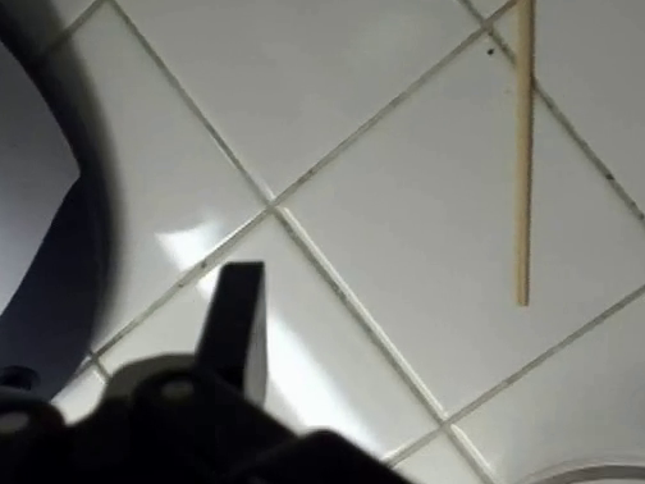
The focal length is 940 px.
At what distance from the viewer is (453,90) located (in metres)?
0.347

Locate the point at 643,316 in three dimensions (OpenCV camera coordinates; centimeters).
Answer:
(11.7, 2.7, 34.3)

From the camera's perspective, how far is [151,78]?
38.6 cm

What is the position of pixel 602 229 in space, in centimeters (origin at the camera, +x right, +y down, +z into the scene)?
(10.2, -0.5, 34.0)

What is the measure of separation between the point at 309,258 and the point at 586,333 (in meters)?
0.112

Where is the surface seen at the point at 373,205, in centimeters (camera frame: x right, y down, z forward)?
(2.0, -1.4, 36.8)

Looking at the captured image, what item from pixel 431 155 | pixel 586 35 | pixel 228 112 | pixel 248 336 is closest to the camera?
pixel 248 336

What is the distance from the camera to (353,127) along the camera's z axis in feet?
1.191

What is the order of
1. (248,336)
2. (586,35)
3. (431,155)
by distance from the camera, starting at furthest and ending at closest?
1. (431,155)
2. (586,35)
3. (248,336)

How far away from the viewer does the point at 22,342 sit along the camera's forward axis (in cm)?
38.6

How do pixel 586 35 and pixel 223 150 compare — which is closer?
pixel 586 35

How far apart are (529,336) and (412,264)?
0.052m

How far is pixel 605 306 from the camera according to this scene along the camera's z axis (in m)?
0.346

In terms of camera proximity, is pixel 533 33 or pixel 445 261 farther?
pixel 445 261

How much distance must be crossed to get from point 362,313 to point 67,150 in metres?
0.136

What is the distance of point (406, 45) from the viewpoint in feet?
1.146

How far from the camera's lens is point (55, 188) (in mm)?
375

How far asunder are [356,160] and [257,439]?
0.877ft

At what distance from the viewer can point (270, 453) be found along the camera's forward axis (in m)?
0.098

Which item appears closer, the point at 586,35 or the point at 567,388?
the point at 586,35

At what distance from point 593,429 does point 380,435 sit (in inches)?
3.31

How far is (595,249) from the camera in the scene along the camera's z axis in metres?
0.342
